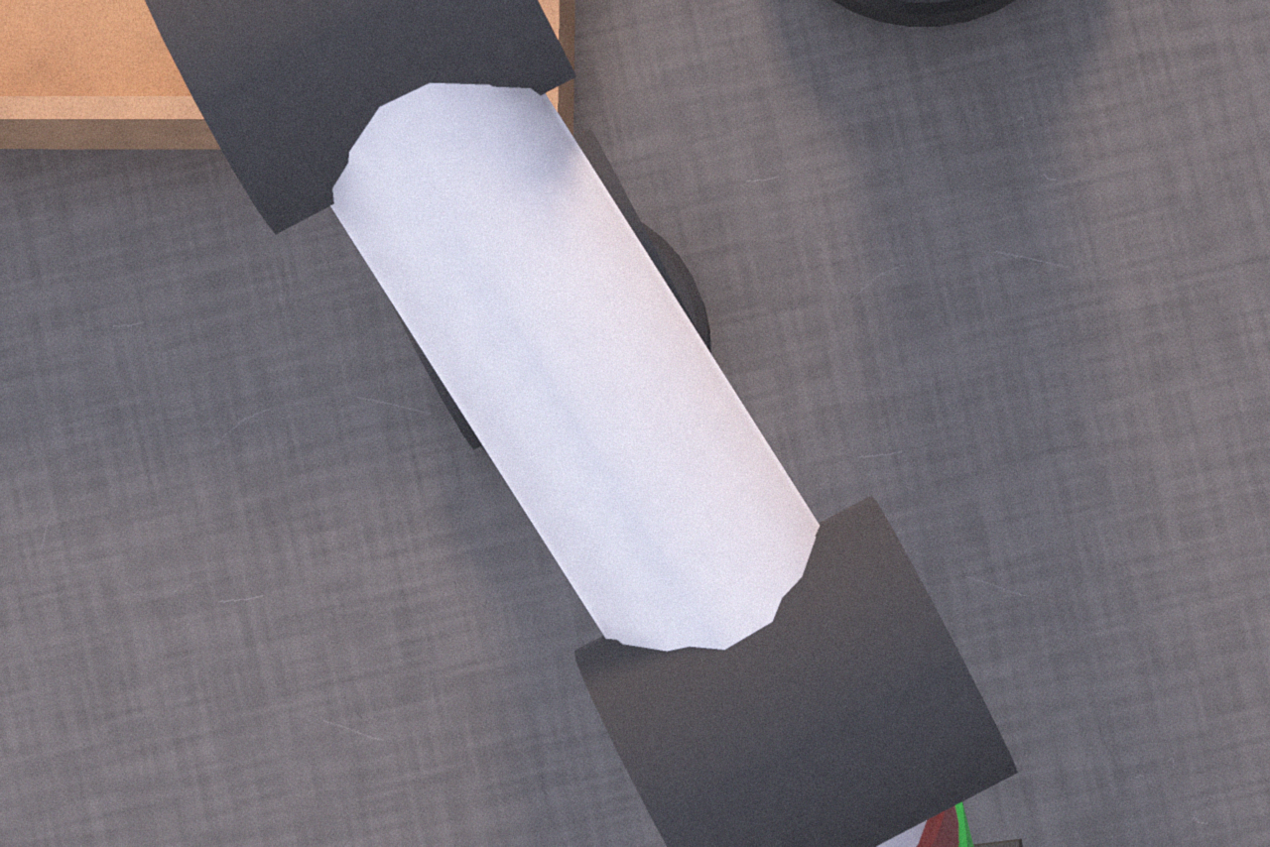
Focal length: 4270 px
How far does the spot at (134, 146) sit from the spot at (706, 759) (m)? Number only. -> 0.70
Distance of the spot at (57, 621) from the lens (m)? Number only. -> 1.75
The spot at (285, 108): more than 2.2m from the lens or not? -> Nope
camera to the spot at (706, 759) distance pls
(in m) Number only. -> 1.12
